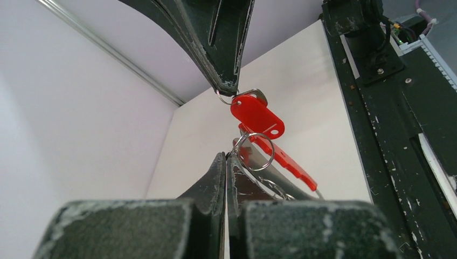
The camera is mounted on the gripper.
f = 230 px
true width of the red-tagged key seen at column 249, row 110: 1.9 cm
distance from camera to the red-tagged key seen at column 249, row 110: 16.4 cm
